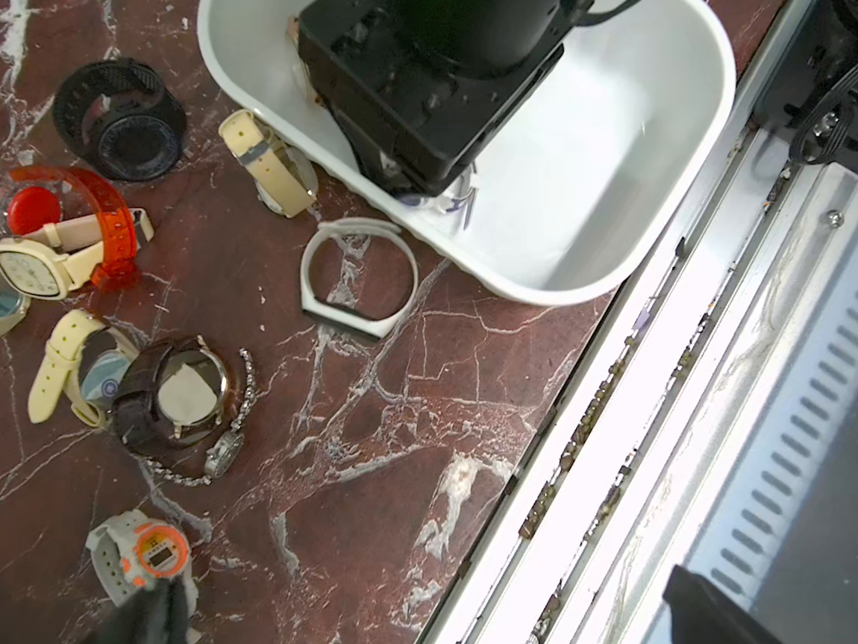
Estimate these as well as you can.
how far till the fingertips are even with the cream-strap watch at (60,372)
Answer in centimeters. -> 13.3 cm
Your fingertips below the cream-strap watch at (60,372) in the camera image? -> yes
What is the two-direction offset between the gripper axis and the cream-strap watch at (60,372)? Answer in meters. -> left 0.168 m, down 0.039 m
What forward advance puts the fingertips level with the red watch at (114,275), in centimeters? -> 18.9 cm
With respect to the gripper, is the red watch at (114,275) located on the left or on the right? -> left
